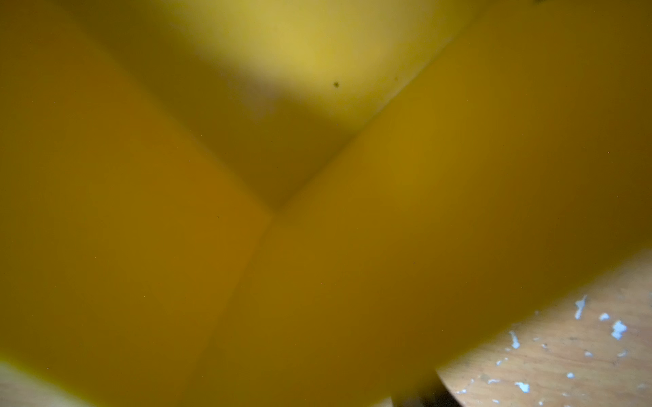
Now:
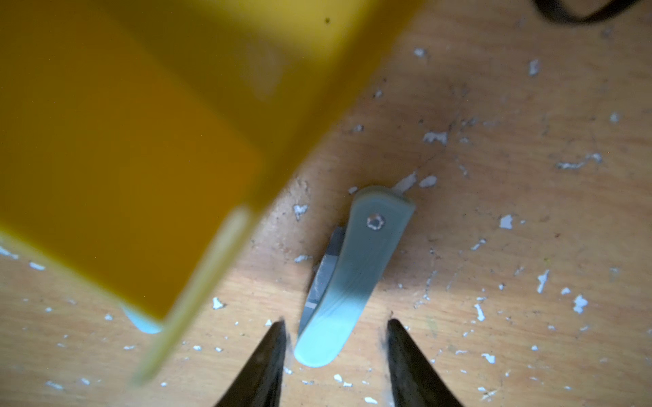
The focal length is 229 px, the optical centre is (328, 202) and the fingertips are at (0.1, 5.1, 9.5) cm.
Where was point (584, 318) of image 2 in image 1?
[622, 344]
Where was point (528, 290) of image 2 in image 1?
[566, 316]
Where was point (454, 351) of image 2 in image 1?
[487, 381]
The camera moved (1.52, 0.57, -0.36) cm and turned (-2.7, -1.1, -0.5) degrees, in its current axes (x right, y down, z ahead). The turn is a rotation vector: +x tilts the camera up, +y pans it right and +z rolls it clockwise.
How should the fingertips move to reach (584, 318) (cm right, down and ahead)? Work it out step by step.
Same point in image 1: (622, 344)
Lens distortion: small
Without the rotation = (622, 344) rotated by (2.7, 1.1, 0.5) degrees = (624, 335)
Parallax in x = 624 - 584 = 40 px
Pixels from centre = 624 - 328 = 296 px
Depth = (focal length · move right - pixels from centre · move ahead) / parallax = (229 · 1.52 - 296 · (-0.36)) / 40 = (348.08 - (-106.56)) / 40 = 454.64 / 40 = 11.4 cm
Right of the camera ≈ 12.8 cm
Down from the camera ≈ 5.5 cm
From the fingertips = (right, down, depth) - fingertips = (12.8, 5.5, 11.4) - (0.1, 5.1, 9.5) = (12.7, 0.4, 1.9) cm
Between the fingers? no
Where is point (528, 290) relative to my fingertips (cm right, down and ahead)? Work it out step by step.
Same point in image 1: (566, 316)
Lens distortion: small
Without the rotation = (566, 316) rotated by (2.7, 1.1, 0.5) degrees = (569, 307)
Parallax in x = 569 - 528 = 41 px
Pixels from centre = 569 - 328 = 241 px
Depth = (focal length · move right - pixels from centre · move ahead) / parallax = (229 · 1.52 - 241 · (-0.36)) / 41 = (348.08 - (-86.76)) / 41 = 434.84 / 41 = 10.6 cm
Right of the camera ≈ 9.3 cm
Down from the camera ≈ 3.8 cm
From the fingertips = (right, down, depth) - fingertips = (9.3, 3.8, 10.6) - (0.1, 5.1, 9.5) = (9.2, -1.3, 1.1) cm
Between the fingers? no
